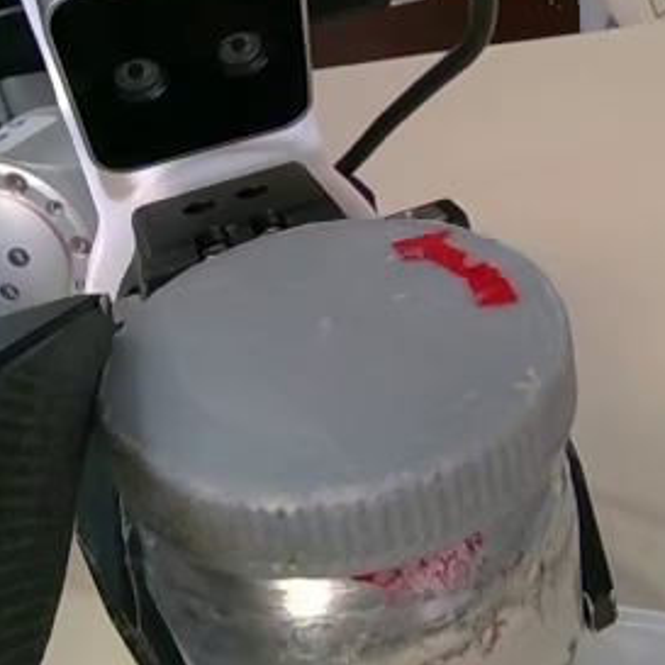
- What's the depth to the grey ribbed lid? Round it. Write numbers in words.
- Nine centimetres
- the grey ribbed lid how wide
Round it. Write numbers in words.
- Four centimetres
